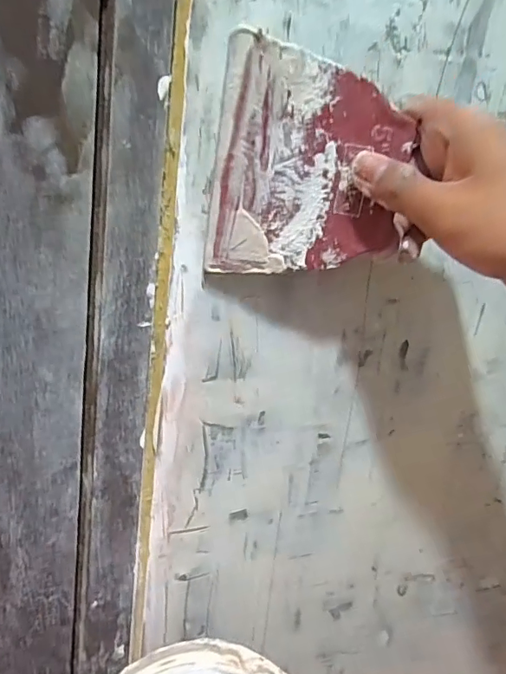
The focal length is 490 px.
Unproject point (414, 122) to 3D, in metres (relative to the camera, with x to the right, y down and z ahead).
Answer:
(0.086, -0.114, 0.260)

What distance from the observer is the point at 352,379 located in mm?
353

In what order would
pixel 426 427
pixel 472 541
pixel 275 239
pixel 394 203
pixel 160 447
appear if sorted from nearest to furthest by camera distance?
pixel 394 203 < pixel 275 239 < pixel 160 447 < pixel 426 427 < pixel 472 541

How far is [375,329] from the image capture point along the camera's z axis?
1.149 ft

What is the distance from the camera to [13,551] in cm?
32.5

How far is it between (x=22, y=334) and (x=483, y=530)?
398 mm

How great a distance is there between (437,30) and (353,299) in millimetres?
176

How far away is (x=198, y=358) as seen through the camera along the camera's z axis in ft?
1.045

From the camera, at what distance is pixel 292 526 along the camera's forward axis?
1.210 ft

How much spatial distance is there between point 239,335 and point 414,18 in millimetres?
226

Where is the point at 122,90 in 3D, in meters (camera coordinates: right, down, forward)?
(-0.073, -0.138, 0.273)

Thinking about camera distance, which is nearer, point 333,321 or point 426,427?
point 333,321

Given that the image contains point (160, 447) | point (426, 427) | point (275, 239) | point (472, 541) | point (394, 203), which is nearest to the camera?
point (394, 203)

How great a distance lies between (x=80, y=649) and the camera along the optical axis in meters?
0.354

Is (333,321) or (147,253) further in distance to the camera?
(333,321)

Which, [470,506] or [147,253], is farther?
[470,506]

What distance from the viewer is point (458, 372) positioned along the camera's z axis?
376 millimetres

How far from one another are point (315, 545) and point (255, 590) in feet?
0.188

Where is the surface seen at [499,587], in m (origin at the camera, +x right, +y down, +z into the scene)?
(0.225, 0.229, 0.446)

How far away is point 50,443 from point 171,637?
0.565 ft

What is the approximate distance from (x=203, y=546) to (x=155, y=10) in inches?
13.38

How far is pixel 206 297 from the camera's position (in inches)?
12.22

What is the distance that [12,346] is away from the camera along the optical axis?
0.295 m
